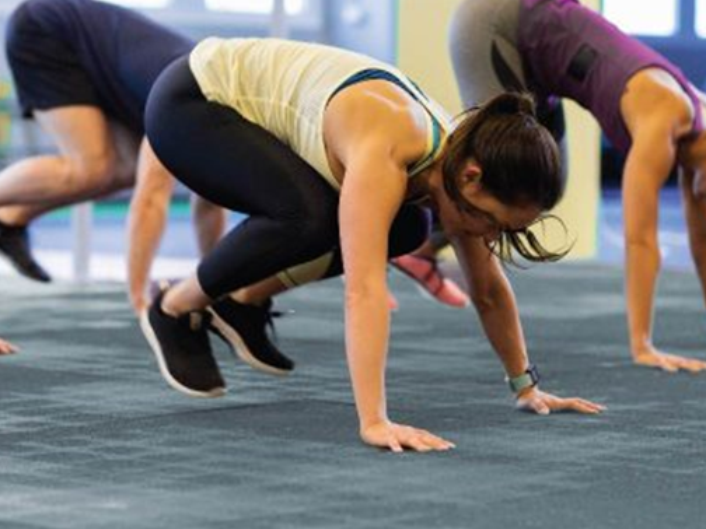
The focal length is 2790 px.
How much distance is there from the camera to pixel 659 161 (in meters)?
5.36

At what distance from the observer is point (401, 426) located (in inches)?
162

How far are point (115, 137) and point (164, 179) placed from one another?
61cm

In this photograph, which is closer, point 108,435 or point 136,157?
point 108,435

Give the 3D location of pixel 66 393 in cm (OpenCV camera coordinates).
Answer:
(-50, 23, 489)

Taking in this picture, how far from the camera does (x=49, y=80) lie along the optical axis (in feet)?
21.5

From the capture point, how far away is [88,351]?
229 inches

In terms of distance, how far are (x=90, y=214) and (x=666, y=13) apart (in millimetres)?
7633

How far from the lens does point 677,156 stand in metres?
5.61

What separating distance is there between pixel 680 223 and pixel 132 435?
954 cm

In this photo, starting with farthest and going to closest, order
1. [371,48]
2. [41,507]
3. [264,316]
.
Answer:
1. [371,48]
2. [264,316]
3. [41,507]

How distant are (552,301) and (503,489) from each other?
4.13 m

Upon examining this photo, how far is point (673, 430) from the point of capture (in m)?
4.42

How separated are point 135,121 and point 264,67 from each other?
2.13 metres

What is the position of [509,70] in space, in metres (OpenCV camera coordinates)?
(0.36, -0.44, 6.36)

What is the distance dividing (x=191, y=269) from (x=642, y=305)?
4.12 m

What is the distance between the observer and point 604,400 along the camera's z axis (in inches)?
192

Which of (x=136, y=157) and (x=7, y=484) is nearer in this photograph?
(x=7, y=484)

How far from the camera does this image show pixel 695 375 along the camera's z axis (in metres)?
5.42

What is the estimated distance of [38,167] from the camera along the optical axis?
21.7 ft

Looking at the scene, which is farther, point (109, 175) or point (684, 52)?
point (684, 52)

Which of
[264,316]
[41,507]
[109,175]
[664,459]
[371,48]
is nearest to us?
[41,507]

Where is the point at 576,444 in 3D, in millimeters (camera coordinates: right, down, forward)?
(334, 269, 4164)
